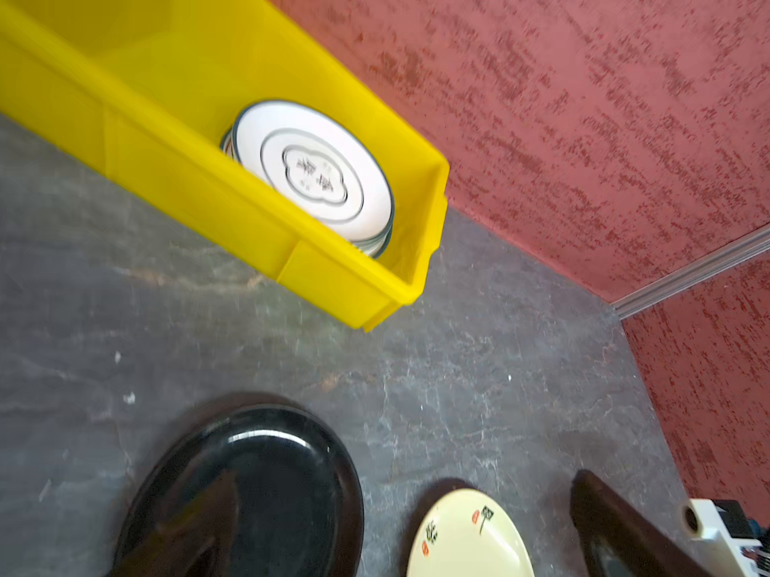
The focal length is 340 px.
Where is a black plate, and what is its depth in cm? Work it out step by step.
Position in the image: (295, 554)
Opposite edges: (156, 465), (362, 536)
Apparent size = √((362 − 156)² + (536 − 465)²) = 218 px
Actual size ≈ 14.8 cm
Distance from the camera = focal length × actual size ÷ apparent size = 340 × 14.8 ÷ 218 = 23.1 cm
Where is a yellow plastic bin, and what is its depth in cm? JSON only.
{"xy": [71, 69], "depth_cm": 21.1}
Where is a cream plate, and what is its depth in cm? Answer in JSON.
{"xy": [469, 560], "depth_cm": 31.4}
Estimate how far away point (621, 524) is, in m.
0.074
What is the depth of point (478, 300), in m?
0.519
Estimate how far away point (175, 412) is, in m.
0.239
